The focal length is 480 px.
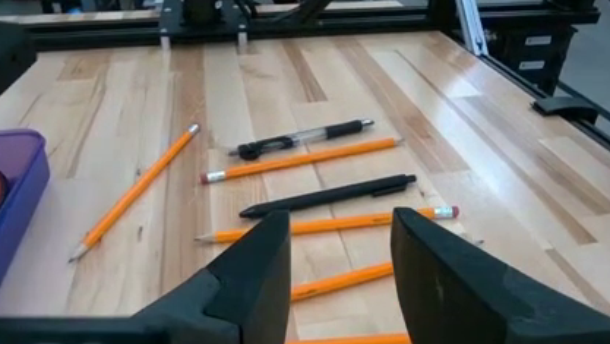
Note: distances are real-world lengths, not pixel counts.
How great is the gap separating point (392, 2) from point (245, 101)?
1.403 feet

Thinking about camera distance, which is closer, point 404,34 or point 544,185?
point 544,185

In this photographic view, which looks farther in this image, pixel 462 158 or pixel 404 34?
pixel 404 34

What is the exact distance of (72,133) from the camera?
45.2cm

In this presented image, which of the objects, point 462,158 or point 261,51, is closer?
point 462,158

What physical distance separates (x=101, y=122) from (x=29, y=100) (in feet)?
0.353

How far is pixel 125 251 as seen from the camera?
1.058 feet

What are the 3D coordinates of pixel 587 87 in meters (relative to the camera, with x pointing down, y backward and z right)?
(-0.466, -2.562, 1.545)

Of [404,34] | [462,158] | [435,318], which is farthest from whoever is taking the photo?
[404,34]

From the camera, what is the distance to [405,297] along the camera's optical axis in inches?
3.81

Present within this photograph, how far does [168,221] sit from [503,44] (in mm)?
637

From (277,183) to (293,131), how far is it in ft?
0.295

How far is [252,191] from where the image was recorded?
381 millimetres

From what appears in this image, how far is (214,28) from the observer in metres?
0.664

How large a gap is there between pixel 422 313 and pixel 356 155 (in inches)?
13.49

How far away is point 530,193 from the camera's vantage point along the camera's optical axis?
15.07 inches

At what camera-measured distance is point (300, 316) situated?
0.919 ft

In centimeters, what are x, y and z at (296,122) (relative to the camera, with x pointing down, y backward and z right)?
(-5.1, -48.0, -0.9)

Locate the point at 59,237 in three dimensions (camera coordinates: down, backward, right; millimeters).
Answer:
(46, -331, -172)

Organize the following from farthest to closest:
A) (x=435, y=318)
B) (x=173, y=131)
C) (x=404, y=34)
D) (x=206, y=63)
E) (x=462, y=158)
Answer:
(x=404, y=34)
(x=206, y=63)
(x=173, y=131)
(x=462, y=158)
(x=435, y=318)

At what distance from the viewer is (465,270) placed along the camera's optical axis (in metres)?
0.076

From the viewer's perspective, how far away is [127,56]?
2.055 feet

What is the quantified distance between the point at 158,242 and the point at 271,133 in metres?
0.169
